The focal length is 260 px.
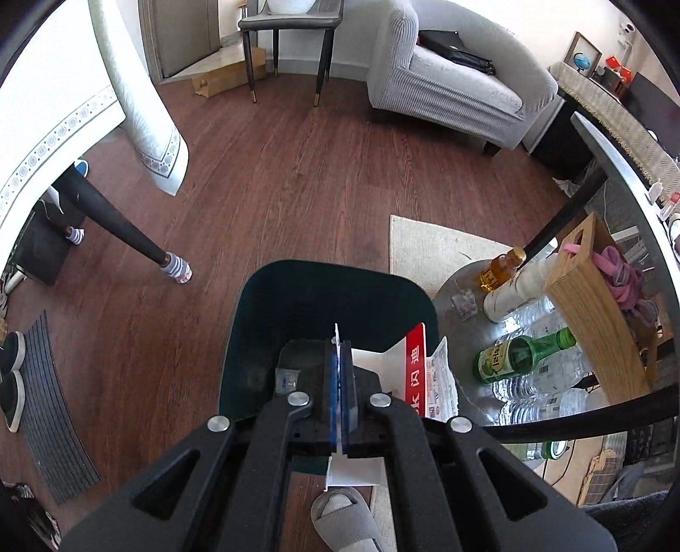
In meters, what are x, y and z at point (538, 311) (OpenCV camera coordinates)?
(0.358, 0.053, 0.362)

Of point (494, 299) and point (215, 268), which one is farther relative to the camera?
point (215, 268)

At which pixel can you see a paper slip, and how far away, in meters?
(425,374), 0.099 meters

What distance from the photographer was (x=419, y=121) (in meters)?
1.016

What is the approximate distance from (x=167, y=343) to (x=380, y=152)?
886mm

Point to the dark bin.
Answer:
(264, 323)

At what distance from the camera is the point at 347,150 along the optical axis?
2.719 feet

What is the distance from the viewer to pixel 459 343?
426mm

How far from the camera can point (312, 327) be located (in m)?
0.477

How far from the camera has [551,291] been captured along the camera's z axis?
22.7cm

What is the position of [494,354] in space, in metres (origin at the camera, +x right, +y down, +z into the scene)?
(0.249, 0.117, 0.352)

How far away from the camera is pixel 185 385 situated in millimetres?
452

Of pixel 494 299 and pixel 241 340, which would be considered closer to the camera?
pixel 241 340

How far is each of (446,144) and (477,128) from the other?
0.576 feet

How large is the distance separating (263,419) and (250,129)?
1046mm

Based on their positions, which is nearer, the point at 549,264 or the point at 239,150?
the point at 549,264

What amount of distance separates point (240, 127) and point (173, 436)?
40.87 inches

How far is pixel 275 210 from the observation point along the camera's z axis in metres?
0.674

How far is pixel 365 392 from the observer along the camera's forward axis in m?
0.088
